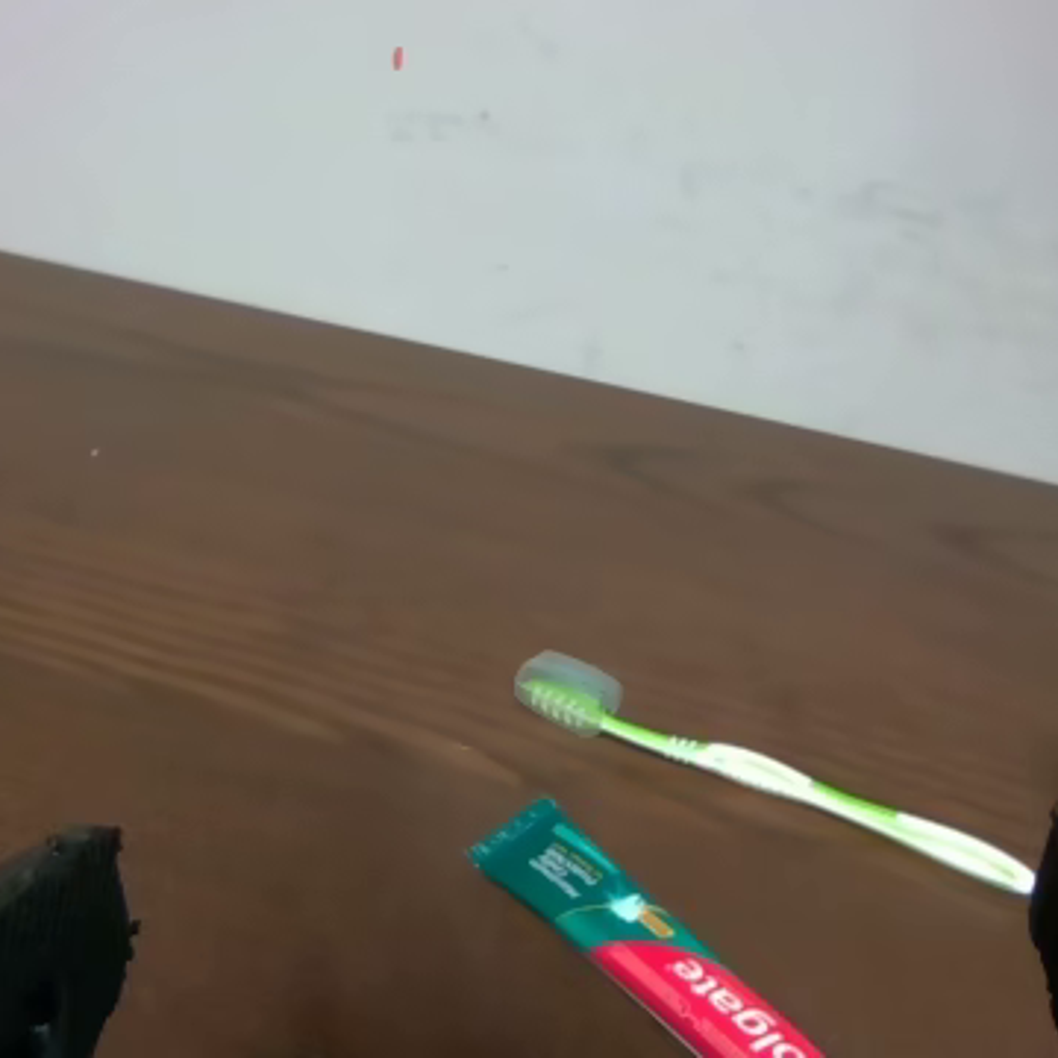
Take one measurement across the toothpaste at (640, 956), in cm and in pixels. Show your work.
Actual span: about 2.2 cm
Opposite edges: (618, 980), (674, 920)
Span in the image = sqrt((674 - 618)^2 + (980 - 920)^2) = 82 px
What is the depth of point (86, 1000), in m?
0.088
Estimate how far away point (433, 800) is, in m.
0.313
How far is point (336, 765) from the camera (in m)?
0.318
